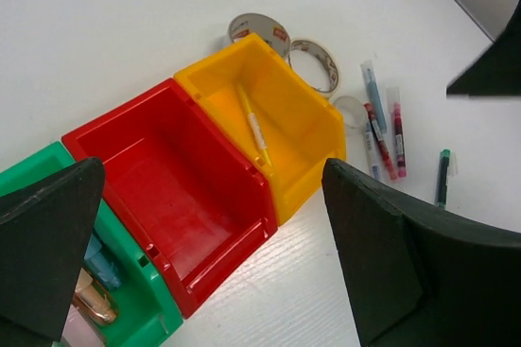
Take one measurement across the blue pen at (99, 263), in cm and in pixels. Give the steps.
Real size ~ 1.8 cm
Endpoints: (90, 270), (108, 258)
Apparent size = sqrt((108 - 90)**2 + (270 - 258)**2) = 22 px
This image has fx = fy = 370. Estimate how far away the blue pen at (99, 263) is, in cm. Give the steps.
Distance from the camera = focal length * real size / apparent size = 370 * 1.8 / 22 = 30.3 cm
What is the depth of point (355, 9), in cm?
61.2
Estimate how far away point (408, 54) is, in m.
0.59
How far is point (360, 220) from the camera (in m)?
0.11
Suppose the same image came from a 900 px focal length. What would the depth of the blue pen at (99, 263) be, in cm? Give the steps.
Distance from the camera = focal length * real size / apparent size = 900 * 1.8 / 22 = 73.6 cm
